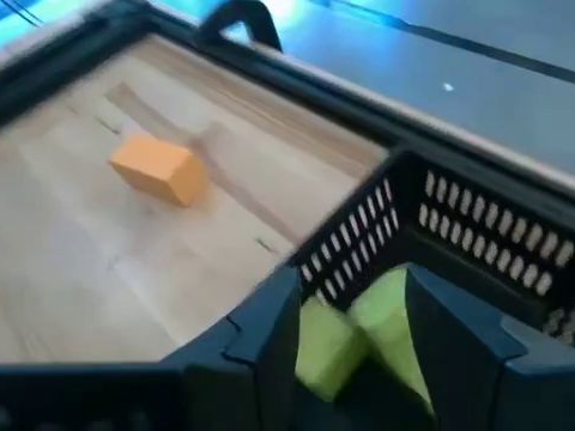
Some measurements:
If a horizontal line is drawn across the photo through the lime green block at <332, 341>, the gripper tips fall above it.
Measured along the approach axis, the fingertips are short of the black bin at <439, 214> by 104 mm.
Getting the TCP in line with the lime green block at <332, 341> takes 5 mm left and 59 mm down.
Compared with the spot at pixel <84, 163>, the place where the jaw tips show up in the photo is lower.
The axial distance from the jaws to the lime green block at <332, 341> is 48 mm.
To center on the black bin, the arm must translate right.
